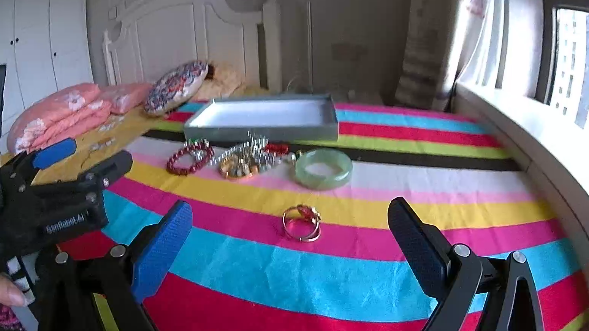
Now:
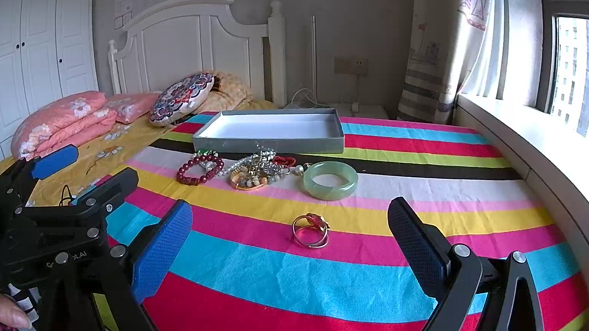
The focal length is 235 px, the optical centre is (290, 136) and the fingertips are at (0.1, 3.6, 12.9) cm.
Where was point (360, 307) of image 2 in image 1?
[354, 305]
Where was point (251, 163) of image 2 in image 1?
[242, 151]
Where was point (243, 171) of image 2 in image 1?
[234, 160]
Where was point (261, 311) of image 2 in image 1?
[249, 308]
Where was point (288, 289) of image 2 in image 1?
[278, 285]
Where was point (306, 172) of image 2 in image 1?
[298, 161]
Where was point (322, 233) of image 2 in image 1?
[314, 225]
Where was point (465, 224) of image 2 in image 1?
[464, 217]
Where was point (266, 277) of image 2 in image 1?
[255, 272]
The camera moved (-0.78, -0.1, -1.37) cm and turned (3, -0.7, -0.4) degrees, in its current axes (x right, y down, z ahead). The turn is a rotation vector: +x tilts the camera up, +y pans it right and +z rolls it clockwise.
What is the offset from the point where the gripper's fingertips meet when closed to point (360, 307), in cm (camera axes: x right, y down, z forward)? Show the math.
In image 1: (354, 305)
Lens distortion: too large to triangulate
Depth: about 15.7 cm
Right of the camera: about 6.0 cm
Down from the camera: about 14.8 cm
Offset = (right, down, depth) - fingertips = (6.0, 14.8, 15.7) - (0.1, 3.6, 12.9) = (5.9, 11.2, 2.8) cm
Between the fingers? no
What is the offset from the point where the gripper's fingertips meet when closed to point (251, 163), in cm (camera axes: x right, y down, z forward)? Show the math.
In image 1: (242, 151)
Lens distortion: small
Corrected for the turn = (242, 151) rotated by (-3, 0.7, 0.4) degrees = (245, 163)
Disparity in x = 245 - 251 = -6 px, too small to triangulate
Depth: about 36.9 cm
Right of the camera = (x - centre x) * depth / focal length = (251 - 290) * 36.9 / 235 = -6.1 cm
Down from the camera = (y - centre y) * depth / focal length = (163 - 136) * 36.9 / 235 = 4.2 cm
Offset = (right, down, depth) - fingertips = (-6.1, 4.2, 36.9) - (0.1, 3.6, 12.9) = (-6.2, 0.6, 24.0) cm
Between the fingers? no
